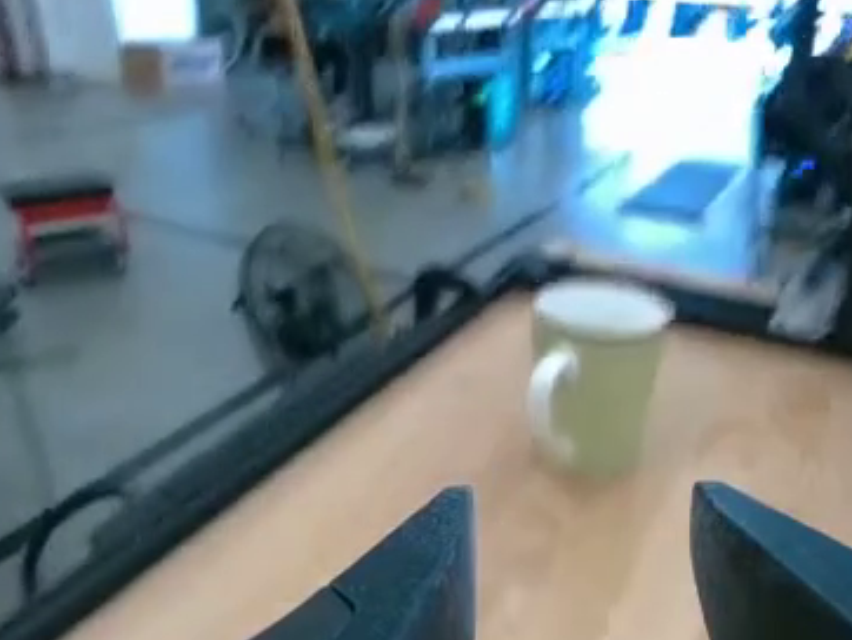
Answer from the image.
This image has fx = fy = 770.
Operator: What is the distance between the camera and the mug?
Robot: roughly 50.5 centimeters
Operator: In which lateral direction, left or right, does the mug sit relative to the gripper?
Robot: right
